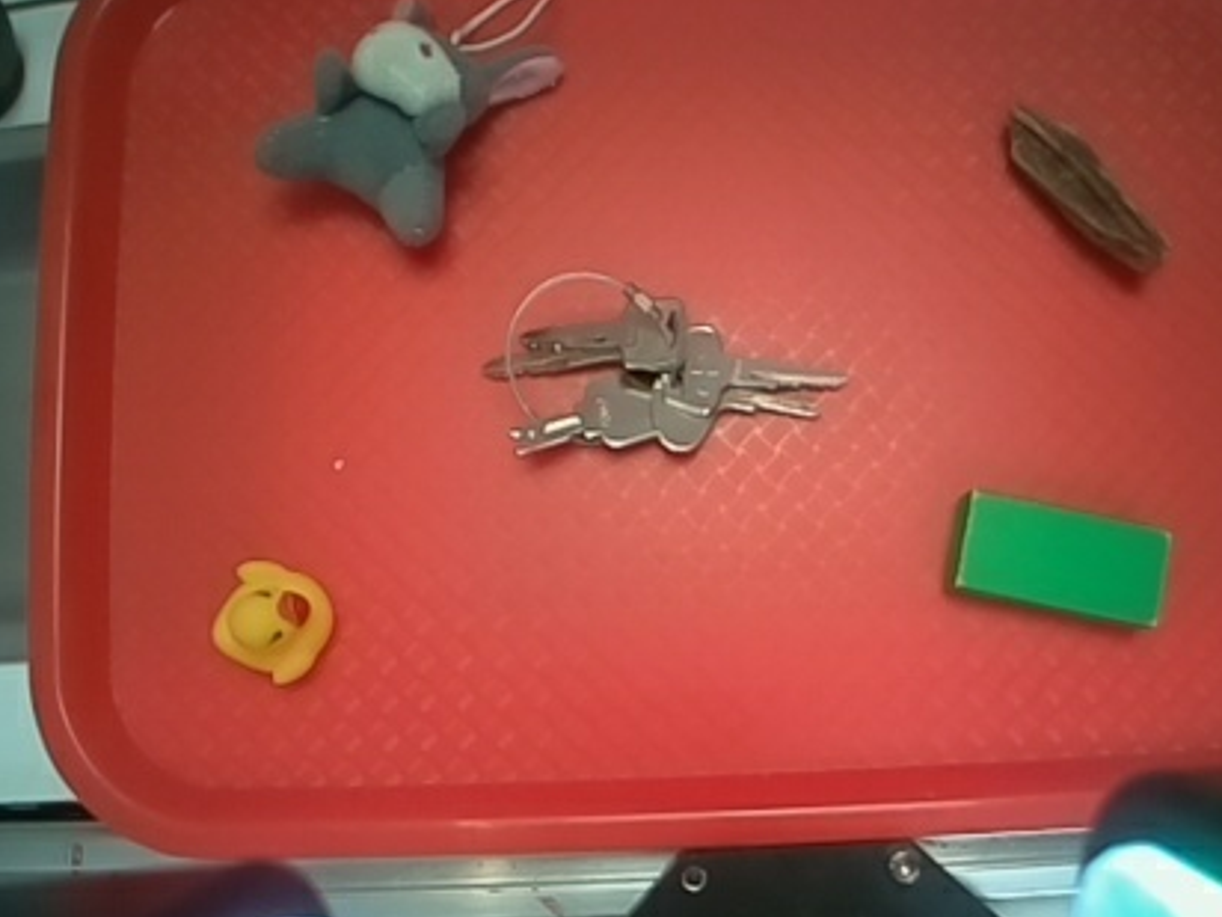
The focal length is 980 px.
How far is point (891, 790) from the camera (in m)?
0.287
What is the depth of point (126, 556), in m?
0.295
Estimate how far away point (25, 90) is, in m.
0.310
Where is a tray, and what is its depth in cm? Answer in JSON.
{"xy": [719, 737], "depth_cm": 29.4}
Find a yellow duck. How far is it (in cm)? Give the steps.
Location: (277, 624)
Opposite edges: (229, 599), (325, 647)
Size in the image = sqrt((325 - 229)**2 + (647 - 599)**2) = 107 px
Actual size ~ 3.0 cm
Distance = focal length * actual size / size in the image = 980 * 3.0 / 107 = 27.5 cm
